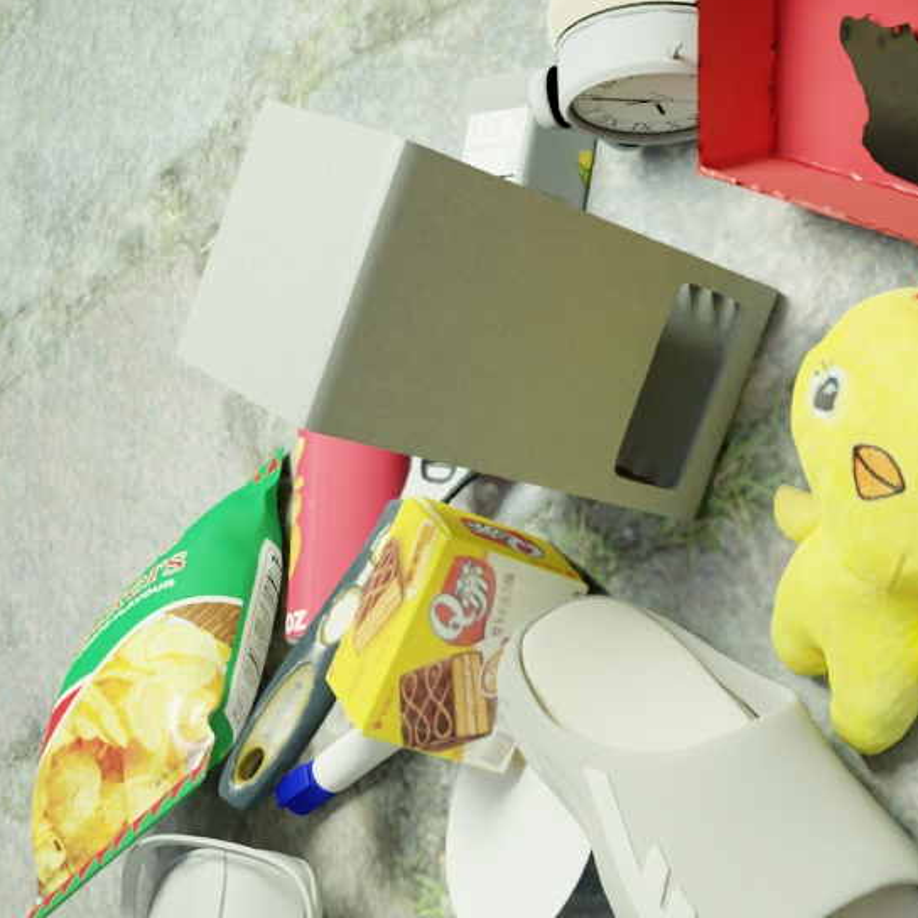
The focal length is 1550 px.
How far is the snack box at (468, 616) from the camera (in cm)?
75.3
